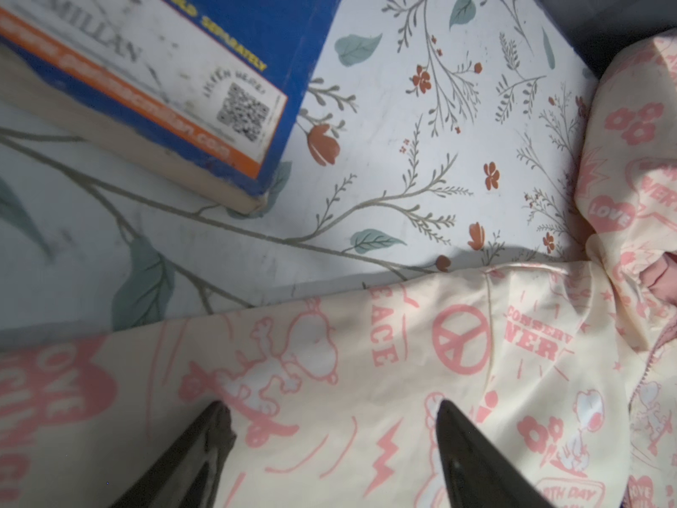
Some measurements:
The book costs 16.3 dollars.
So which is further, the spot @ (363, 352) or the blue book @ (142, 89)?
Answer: The spot @ (363, 352).
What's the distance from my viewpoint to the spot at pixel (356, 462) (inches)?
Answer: Around 4.5in.
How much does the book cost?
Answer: The book costs 16.3 dollars.
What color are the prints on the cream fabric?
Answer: Pink
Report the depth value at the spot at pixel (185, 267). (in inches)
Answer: Around 3.7in.
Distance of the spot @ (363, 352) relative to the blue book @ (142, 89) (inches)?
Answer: Around 4.3in.
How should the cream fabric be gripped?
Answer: Pinch a fold of it gently and lift slowly so it doesn't snag.
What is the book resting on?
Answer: The book is on a surface with a floral pattern.
